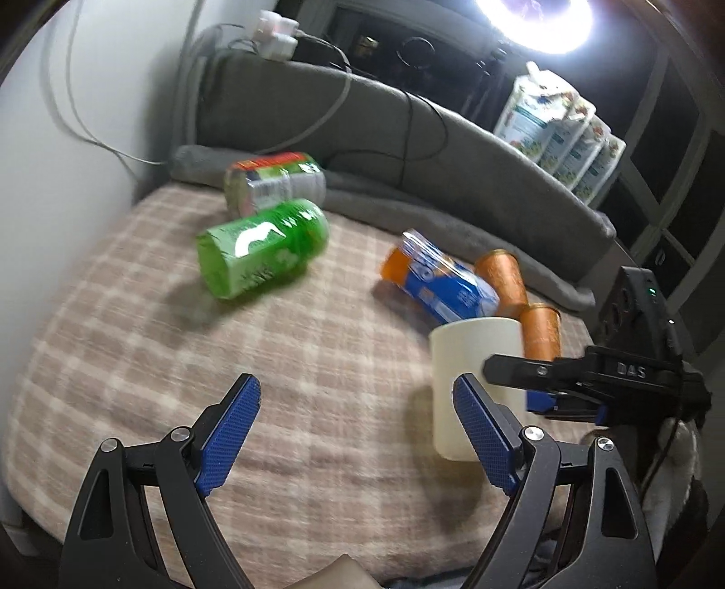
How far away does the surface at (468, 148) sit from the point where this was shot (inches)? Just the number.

13.6

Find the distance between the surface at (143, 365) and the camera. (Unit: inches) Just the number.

6.2

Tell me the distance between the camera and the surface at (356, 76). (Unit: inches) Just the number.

11.5

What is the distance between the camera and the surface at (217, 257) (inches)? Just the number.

7.4

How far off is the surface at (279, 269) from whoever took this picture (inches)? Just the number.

9.3

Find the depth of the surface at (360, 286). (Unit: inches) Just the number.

11.9

